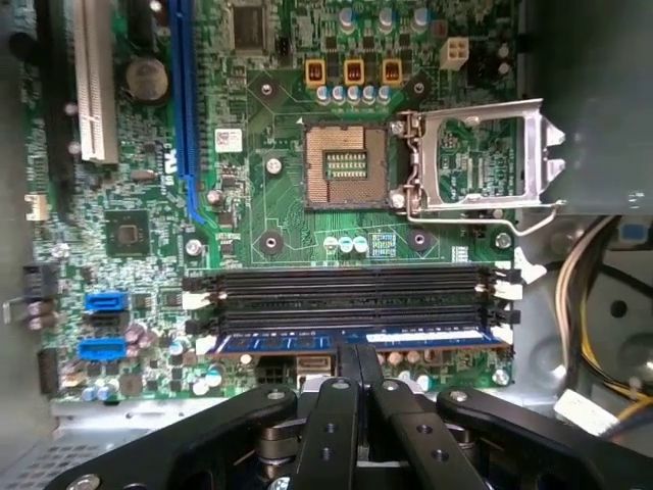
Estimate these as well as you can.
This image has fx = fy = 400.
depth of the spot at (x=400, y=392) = 0.115m.
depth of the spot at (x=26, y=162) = 0.196m.
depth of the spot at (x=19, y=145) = 0.193m.
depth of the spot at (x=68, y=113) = 0.184m.
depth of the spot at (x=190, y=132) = 0.188m.
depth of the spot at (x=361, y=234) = 0.204m.
